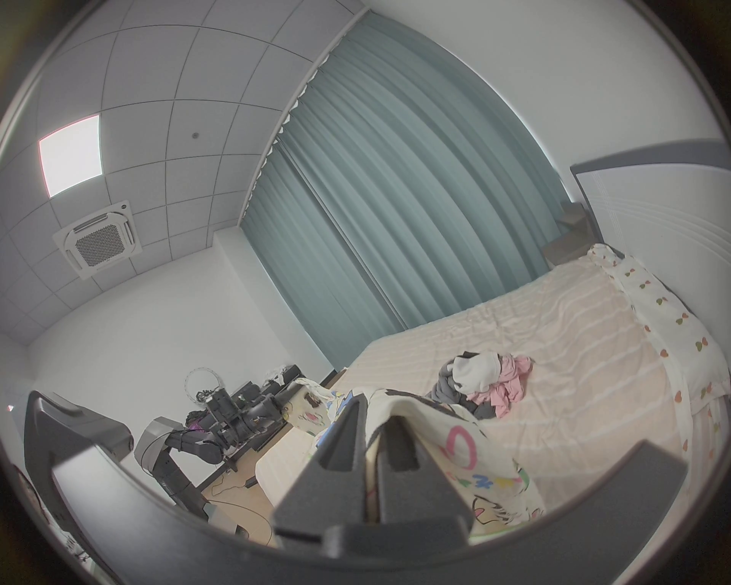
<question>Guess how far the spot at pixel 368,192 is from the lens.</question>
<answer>61.1 inches.</answer>
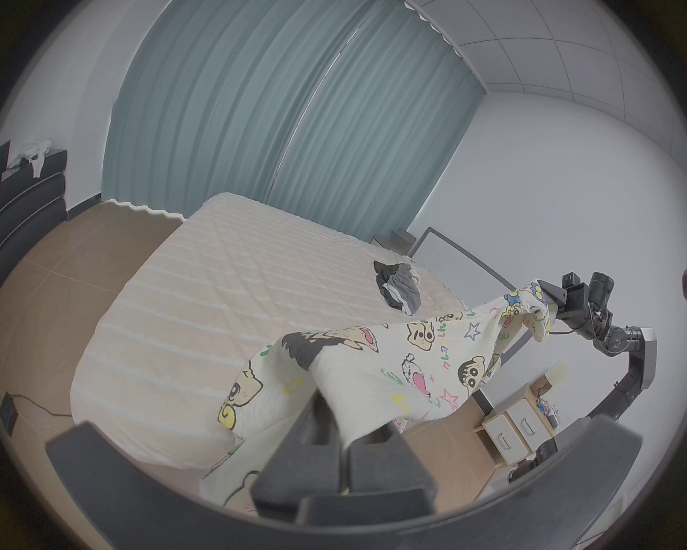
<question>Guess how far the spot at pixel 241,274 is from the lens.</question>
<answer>22.8 inches.</answer>
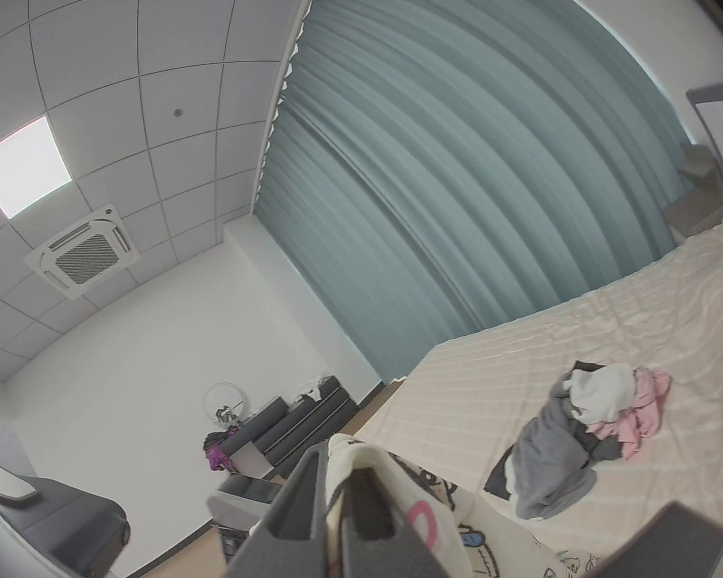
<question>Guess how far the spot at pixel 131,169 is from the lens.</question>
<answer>52.1 inches.</answer>
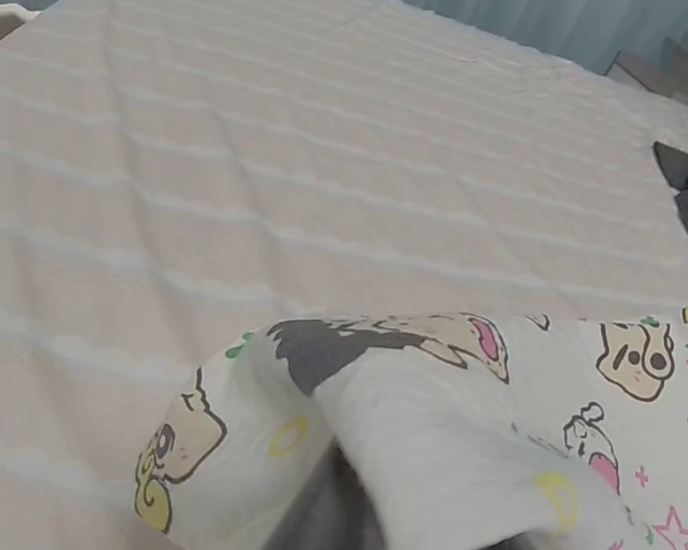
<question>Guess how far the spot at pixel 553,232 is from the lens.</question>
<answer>20.2 inches.</answer>
